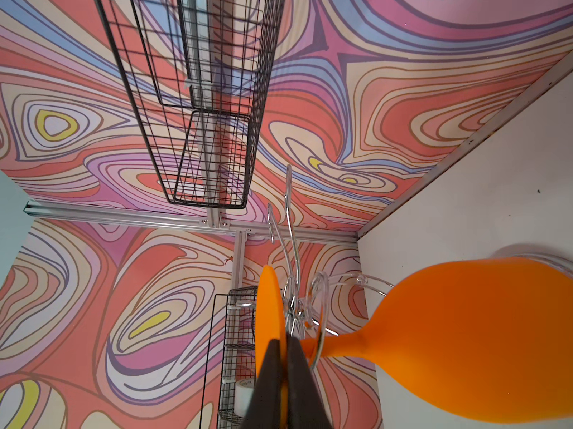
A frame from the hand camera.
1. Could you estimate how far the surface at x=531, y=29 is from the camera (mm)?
303 mm.
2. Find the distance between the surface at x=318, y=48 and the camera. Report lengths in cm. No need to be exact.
33 cm.
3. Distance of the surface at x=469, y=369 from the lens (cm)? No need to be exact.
11 cm.
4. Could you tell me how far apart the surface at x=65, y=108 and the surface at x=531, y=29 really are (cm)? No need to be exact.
69 cm.
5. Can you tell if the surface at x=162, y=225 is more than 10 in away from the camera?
Yep.
